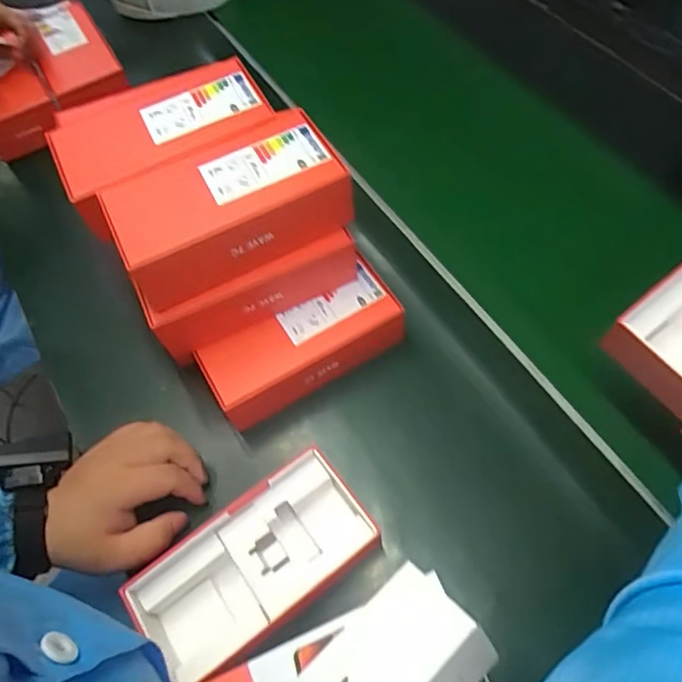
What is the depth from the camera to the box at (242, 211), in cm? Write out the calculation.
Edge pixels: (121, 259), (340, 159)
Real size parallel to the image plane ≈ 19.1 cm
Size in pixels = √((340 - 121)² + (259 - 159)²) = 241 px
Focal length ≈ 560 px
Depth = focal length · real size / size in pixels = 560 · 19.1 / 241 = 44.4 cm
